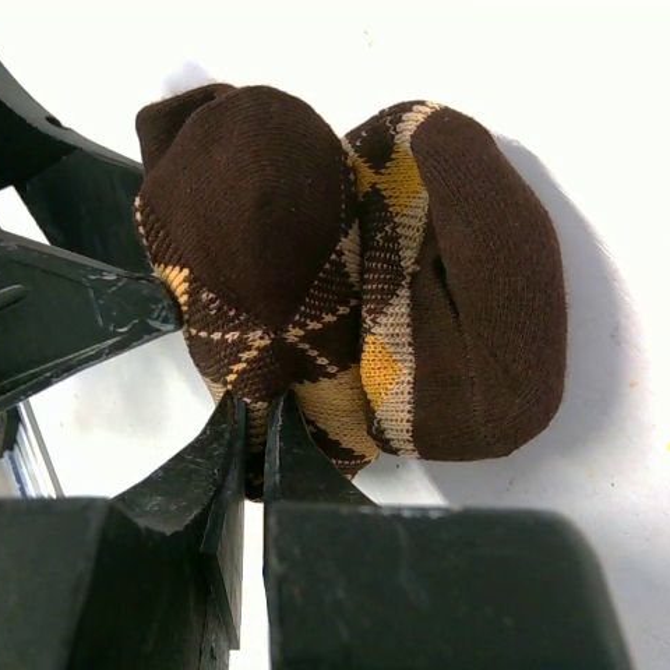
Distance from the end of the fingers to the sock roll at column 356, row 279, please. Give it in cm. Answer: 4 centimeters.
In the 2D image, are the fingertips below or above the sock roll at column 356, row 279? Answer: Below.
